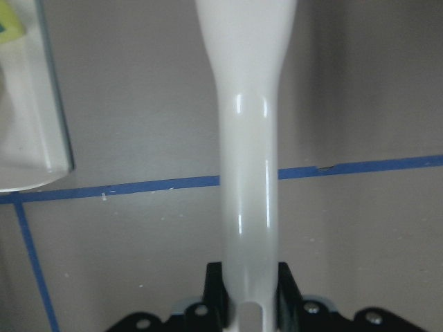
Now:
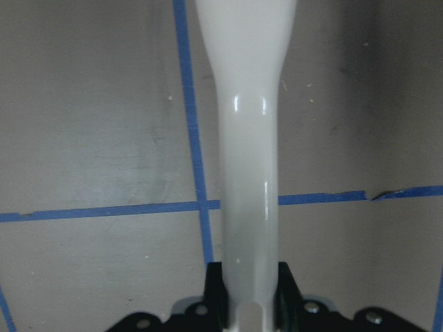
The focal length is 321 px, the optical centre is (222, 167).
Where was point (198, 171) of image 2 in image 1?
out of view
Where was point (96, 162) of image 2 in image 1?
[429, 101]
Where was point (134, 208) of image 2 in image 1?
out of view
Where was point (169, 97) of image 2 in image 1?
out of view
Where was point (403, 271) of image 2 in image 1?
out of view
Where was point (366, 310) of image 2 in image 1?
on the gripper
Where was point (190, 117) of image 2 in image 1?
out of view
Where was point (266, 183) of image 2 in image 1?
moved
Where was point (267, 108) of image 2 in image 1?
moved
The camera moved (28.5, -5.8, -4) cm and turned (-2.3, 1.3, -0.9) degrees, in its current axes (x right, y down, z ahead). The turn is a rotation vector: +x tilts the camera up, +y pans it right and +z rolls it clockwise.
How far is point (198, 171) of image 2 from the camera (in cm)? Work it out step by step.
In image 1: out of view, so can't triangulate
Depth: about 30.2 cm
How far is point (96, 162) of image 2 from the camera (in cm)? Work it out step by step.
In image 1: (429, 101)
Lens distortion: small
Corrected for the turn = (429, 101) rotated by (2.3, -1.3, 0.9) degrees = (422, 92)
Shift in x = 422 - 96 = 326 px
Pixels from centre = 422 - 222 = 200 px
Depth = (focal length * move right - pixels from centre * move ahead) / shift = (321 * 28.5 - 200 * (-4)) / 326 = (9148.5 - (-800)) / 326 = 9948.5 / 326 = 30.5 cm
